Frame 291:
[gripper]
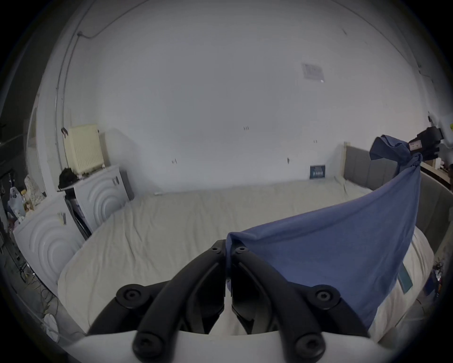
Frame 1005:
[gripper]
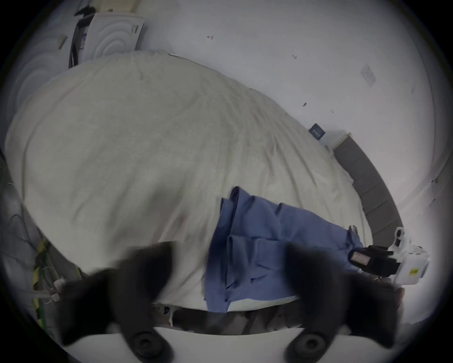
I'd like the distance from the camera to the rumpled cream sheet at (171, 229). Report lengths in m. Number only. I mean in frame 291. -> 0.641
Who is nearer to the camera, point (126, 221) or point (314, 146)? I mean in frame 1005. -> point (126, 221)
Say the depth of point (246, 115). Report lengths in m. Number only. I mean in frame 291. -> 0.957
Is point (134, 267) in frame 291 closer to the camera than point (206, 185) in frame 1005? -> nope
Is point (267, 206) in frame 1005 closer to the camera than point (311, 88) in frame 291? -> yep
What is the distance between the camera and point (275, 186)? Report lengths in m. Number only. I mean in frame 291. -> 1.000
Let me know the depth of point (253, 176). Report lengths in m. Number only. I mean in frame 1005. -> 0.249
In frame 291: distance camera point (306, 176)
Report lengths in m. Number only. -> 1.084
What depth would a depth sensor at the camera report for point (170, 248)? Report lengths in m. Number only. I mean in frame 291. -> 0.510
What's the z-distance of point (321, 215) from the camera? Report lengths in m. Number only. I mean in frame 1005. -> 0.321
